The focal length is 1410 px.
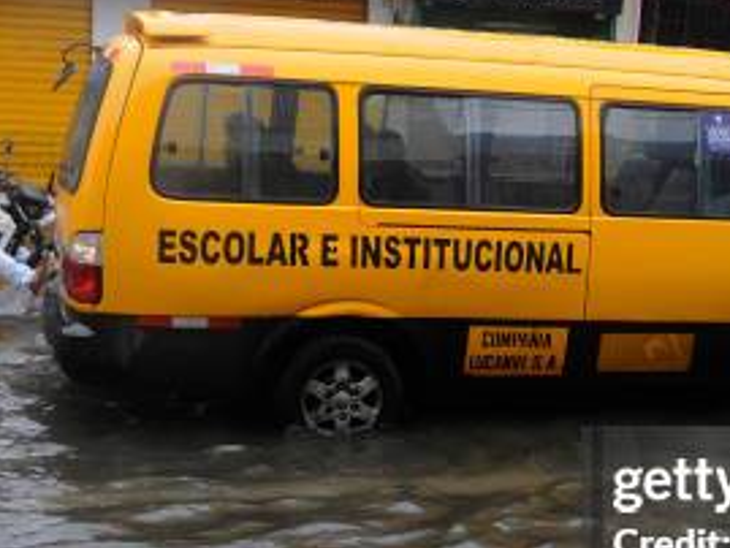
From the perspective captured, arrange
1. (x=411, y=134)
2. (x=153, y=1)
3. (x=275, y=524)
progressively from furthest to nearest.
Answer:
(x=153, y=1)
(x=411, y=134)
(x=275, y=524)

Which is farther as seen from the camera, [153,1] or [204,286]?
[153,1]

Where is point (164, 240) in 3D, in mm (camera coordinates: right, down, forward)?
(-934, -156, 6639)

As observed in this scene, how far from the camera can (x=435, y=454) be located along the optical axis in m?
6.98

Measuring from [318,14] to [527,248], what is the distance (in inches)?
406

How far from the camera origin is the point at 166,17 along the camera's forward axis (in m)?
6.88

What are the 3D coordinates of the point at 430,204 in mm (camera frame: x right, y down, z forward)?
(323, -340, 6966)

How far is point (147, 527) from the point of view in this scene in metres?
5.82

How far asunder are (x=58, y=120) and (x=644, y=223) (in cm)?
1056

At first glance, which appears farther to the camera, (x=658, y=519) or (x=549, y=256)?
(x=549, y=256)

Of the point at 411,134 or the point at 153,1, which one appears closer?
the point at 411,134

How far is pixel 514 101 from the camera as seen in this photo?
710 centimetres

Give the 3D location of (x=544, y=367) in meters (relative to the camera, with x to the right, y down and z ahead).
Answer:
(0.92, 0.48, 7.21)

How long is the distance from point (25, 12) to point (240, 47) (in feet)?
33.0

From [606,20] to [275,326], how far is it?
1189 centimetres

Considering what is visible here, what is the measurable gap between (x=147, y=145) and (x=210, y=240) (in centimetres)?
52

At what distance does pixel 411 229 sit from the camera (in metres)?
6.91

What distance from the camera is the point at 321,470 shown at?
6606 mm

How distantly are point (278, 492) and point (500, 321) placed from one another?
153 cm

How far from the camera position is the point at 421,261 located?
6934mm

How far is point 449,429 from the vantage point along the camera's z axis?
24.4ft

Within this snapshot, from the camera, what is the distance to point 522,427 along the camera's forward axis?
24.8 ft

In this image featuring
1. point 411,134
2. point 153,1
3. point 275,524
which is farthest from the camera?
point 153,1
